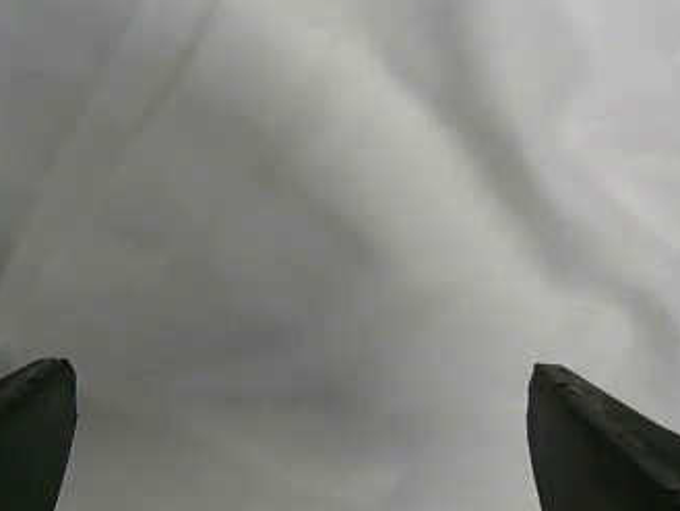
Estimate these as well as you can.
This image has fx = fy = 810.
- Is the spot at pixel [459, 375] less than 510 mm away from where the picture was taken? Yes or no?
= yes
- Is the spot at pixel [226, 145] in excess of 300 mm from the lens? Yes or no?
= no
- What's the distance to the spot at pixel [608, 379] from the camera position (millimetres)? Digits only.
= 228
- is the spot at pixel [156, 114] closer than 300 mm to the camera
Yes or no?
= yes
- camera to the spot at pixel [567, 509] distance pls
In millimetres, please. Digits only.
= 123
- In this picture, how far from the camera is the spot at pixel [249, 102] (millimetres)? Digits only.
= 193
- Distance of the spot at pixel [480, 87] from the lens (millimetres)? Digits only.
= 197
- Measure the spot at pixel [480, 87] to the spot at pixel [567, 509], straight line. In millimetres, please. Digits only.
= 109
